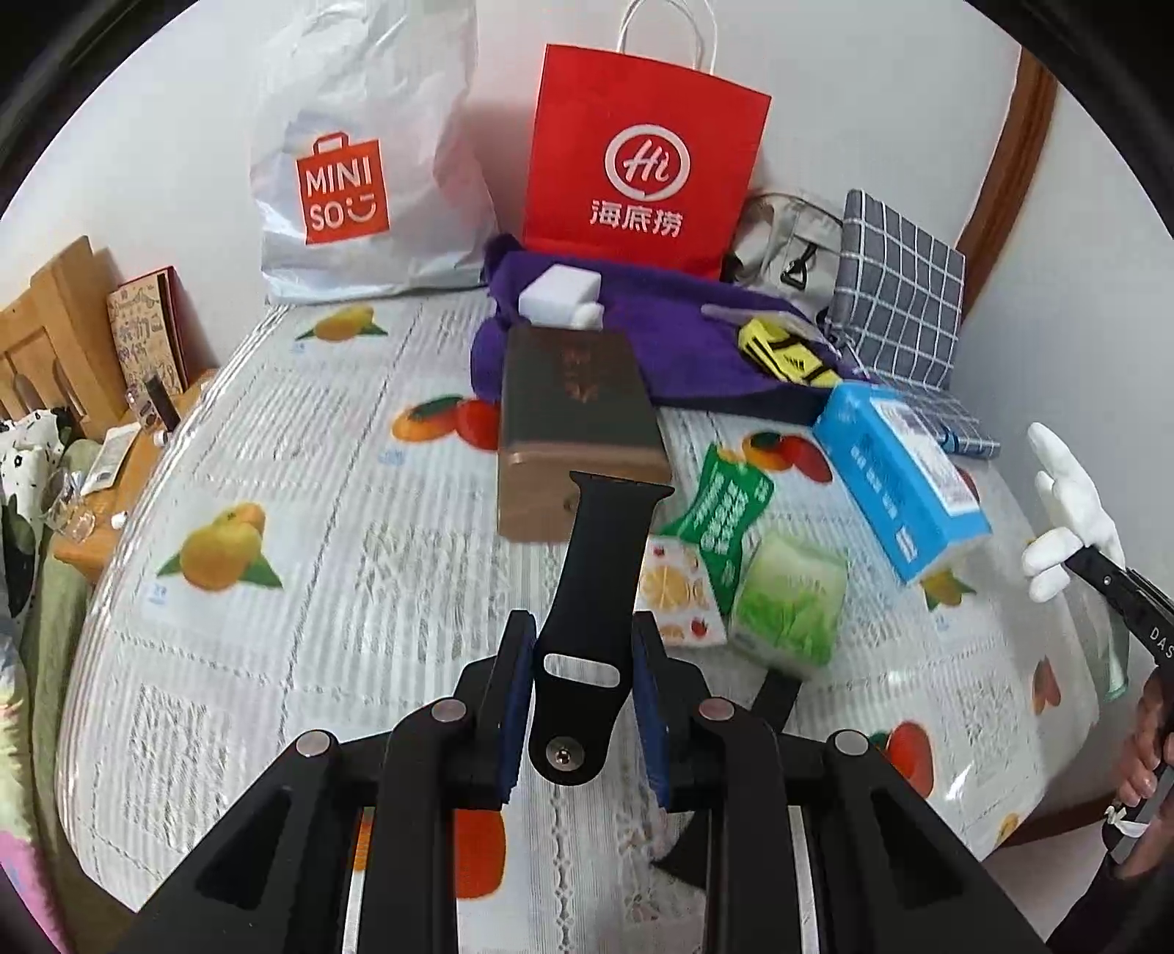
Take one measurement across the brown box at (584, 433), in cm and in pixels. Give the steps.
Physical span ≈ 7.7 cm
Endpoints: (498, 432), (661, 435)
Span in pixels = √((661 - 498)² + (435 - 432)²) = 163 px
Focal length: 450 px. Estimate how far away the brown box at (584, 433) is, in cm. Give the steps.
Depth = focal length × physical span / span in pixels = 450 × 7.7 / 163 = 21.3 cm
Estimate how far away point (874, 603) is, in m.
0.242
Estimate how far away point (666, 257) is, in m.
0.428
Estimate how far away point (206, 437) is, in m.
0.242
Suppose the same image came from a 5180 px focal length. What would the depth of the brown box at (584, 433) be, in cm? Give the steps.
Depth = focal length × physical span / span in pixels = 5180 × 7.7 / 163 = 244.7 cm
